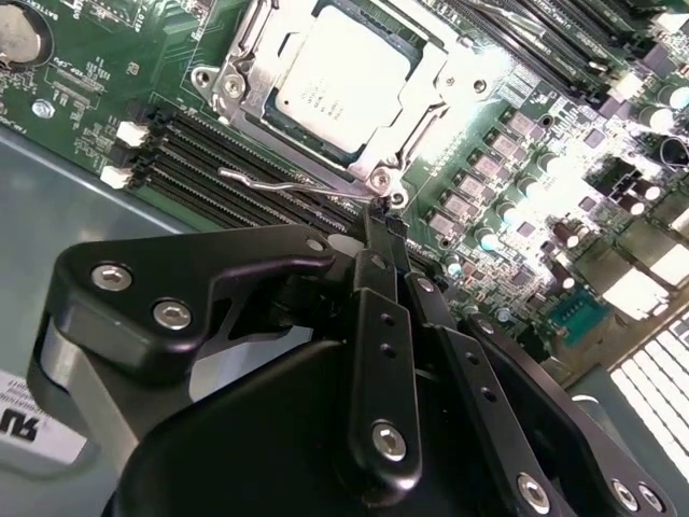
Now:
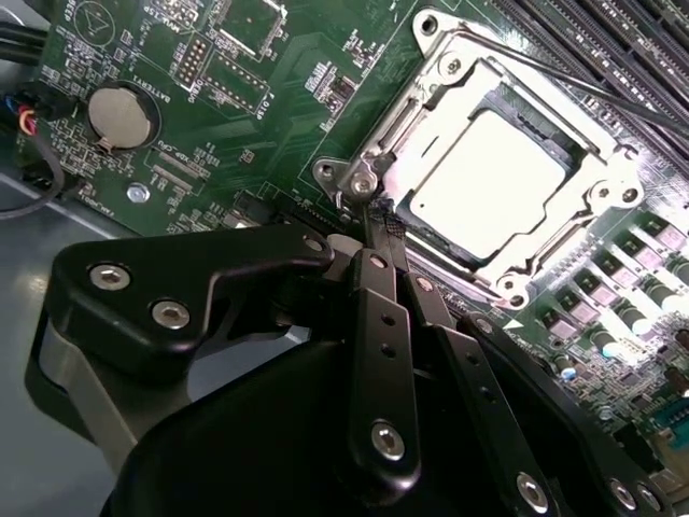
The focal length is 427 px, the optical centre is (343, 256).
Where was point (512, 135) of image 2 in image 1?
[355, 28]
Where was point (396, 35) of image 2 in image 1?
out of view
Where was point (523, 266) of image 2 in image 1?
[393, 161]
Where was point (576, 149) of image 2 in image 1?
[420, 42]
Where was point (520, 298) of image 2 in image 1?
[400, 197]
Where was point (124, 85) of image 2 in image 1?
[12, 2]
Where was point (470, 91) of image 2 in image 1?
out of view
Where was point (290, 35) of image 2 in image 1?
out of view
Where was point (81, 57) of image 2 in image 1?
out of view
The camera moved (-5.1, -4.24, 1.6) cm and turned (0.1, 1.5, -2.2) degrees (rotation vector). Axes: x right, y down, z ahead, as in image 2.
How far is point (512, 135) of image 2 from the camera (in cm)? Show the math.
In image 1: (355, 28)
Lens distortion: small
Without the rotation = (355, 28) rotated by (-0.1, -1.5, 2.2) degrees = (353, 30)
Disparity in x = 353 - 512 = -159 px
Pixels from centre = 353 - 343 = 10 px
Depth = (focal length * move right - pixels from centre * move ahead) / disparity = (427 * (-5.1) - 10 * 1.6) / (-159) = (-2177.7 - 16) / (-159) = -2193.7 / (-159) = 13.8 cm
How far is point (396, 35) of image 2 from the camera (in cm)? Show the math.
In image 1: out of view, so can't triangulate
Estimated depth ≈ 13.0 cm
